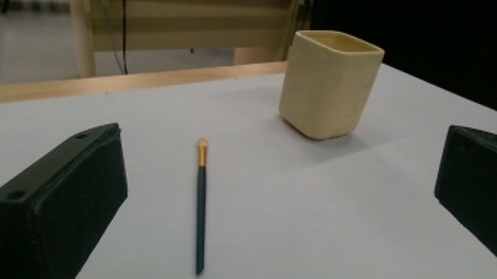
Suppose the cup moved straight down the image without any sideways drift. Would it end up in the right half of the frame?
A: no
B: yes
B: yes

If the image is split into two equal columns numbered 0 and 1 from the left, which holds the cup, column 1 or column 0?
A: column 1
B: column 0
A: column 1

